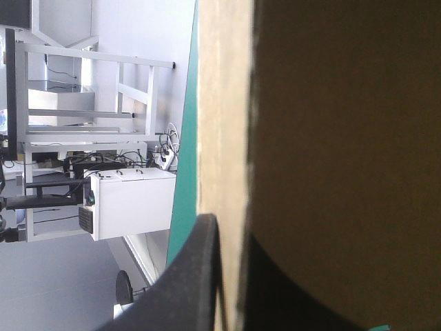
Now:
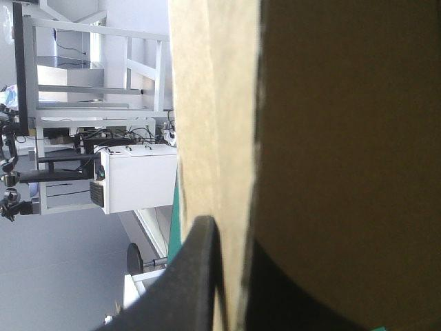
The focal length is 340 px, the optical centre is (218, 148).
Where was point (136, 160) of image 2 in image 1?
[127, 184]
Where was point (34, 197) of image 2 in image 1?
[20, 224]
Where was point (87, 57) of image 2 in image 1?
[77, 81]
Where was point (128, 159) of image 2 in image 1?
[119, 183]
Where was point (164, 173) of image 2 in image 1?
[155, 197]
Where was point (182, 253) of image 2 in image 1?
on the gripper
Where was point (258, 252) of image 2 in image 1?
on the gripper
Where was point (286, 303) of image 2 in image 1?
on the gripper
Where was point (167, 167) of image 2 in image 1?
[158, 191]
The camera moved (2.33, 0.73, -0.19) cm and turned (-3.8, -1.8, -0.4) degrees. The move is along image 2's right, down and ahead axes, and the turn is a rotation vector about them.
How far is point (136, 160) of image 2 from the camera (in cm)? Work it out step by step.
In image 1: (127, 184)
Lens distortion: small
With the camera's turn undone = (127, 184) rotated by (3.8, 1.8, 0.4) degrees = (139, 161)
Shift in x = 139 - 136 = 3 px, too small to triangulate
Depth ≈ 296.6 cm
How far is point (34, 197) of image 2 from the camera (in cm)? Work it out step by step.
In image 1: (20, 224)
Lens distortion: small
With the camera's turn undone = (20, 224) rotated by (3.8, 1.8, 0.4) degrees = (36, 198)
Shift in x = 36 - 34 = 2 px, too small to triangulate
Depth ≈ 317.4 cm
